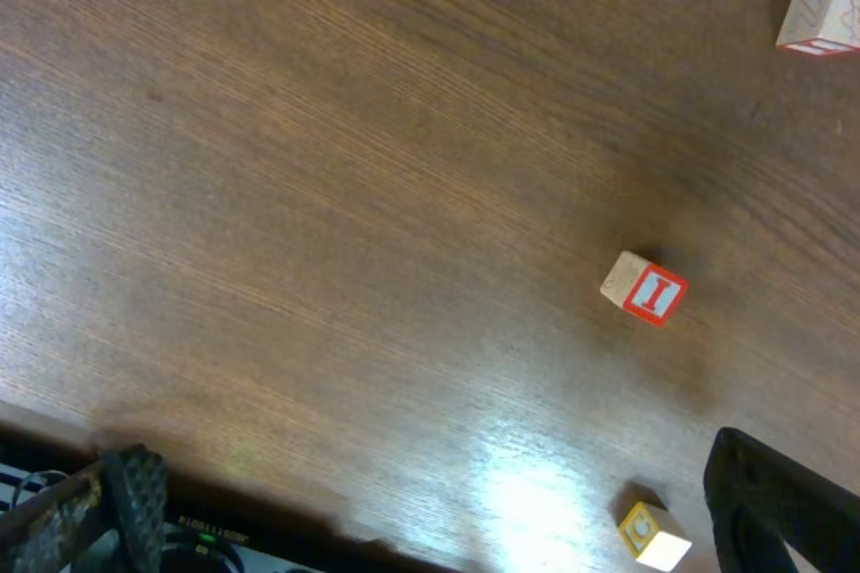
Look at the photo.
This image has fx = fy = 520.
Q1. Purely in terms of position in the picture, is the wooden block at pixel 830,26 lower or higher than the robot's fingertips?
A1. In the picture, the wooden block at pixel 830,26 appears higher than the robot's fingertips.

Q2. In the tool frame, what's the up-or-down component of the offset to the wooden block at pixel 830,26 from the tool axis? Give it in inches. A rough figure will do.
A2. That's 3 inches up, gripper frame.

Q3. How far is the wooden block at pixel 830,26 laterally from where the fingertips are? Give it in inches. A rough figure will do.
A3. It's 8 inches right.

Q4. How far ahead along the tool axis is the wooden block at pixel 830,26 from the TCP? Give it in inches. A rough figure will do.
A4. Still 9 inches.

